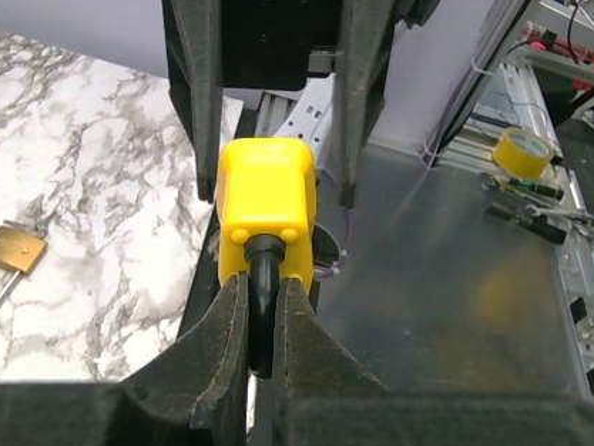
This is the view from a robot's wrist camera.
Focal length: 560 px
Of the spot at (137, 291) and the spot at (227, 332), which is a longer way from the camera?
the spot at (137, 291)
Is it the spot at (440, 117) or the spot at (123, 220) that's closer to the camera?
the spot at (123, 220)
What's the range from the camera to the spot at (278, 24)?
9.2 in
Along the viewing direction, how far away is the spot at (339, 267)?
29.4 in
